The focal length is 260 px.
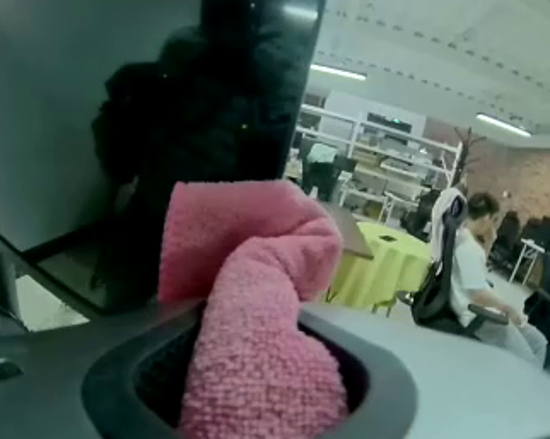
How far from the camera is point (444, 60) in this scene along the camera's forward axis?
2846mm

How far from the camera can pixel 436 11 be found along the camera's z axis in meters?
1.906

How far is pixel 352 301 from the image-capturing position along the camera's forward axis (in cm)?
167.0

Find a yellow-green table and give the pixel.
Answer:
(386, 262)

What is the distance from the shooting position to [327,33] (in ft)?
9.644

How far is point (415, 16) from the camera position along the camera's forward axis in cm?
212.6

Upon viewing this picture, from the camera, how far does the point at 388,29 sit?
2.576 meters

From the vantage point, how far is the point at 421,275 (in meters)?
1.542

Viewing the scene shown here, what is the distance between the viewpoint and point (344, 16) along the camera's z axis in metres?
2.563
